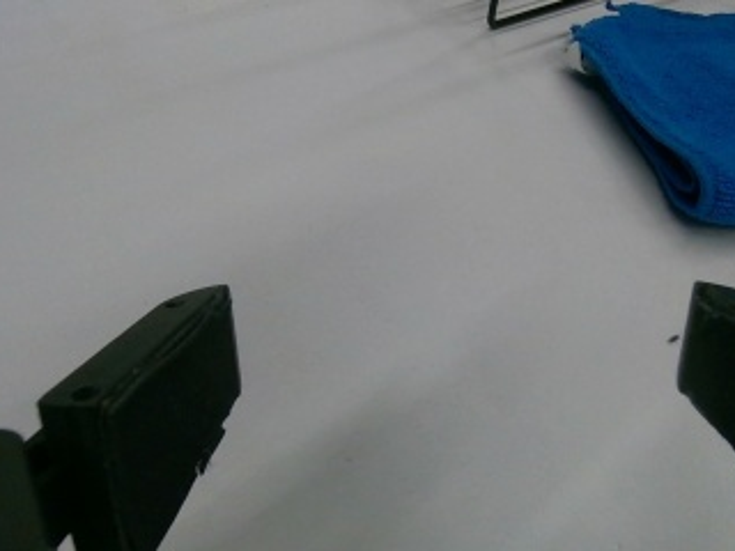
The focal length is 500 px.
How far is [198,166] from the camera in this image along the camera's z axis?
209 millimetres

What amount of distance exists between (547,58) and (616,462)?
218 millimetres

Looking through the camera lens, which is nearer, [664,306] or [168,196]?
[664,306]

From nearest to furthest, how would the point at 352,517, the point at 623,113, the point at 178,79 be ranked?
the point at 352,517
the point at 623,113
the point at 178,79

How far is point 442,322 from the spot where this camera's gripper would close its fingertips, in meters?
0.051

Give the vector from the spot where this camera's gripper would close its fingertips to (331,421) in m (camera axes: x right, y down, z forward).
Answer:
(-0.029, 0.034, 0.030)

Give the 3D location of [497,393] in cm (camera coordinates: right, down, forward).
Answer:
(3.9, 3.6, 14.7)

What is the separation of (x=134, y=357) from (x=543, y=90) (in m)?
0.238

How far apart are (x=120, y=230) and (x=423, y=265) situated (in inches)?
4.35

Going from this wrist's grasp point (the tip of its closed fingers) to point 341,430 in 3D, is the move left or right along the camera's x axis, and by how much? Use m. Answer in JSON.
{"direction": "left", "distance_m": 0.026}

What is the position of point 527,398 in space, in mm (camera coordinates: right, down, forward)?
(48, 37, 146)

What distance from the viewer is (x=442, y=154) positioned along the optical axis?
0.703 feet

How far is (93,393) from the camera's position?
6.2 centimetres

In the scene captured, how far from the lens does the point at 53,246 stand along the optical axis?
18.3cm

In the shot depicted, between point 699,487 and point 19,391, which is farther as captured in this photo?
point 19,391

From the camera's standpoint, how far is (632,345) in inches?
6.16

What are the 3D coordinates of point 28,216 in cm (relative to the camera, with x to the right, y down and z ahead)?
(-12.3, -2.1, 19.2)

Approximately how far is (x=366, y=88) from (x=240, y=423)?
17.1 centimetres

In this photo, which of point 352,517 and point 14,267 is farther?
point 14,267

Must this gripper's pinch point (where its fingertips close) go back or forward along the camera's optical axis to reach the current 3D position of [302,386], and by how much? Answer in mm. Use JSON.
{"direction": "forward", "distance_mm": 37}

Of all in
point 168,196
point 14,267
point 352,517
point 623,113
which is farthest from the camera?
point 623,113

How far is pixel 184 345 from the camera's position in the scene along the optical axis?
75mm

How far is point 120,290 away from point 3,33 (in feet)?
0.637

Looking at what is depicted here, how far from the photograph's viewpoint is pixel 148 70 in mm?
251

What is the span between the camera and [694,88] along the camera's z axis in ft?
0.750

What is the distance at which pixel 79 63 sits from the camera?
0.255m
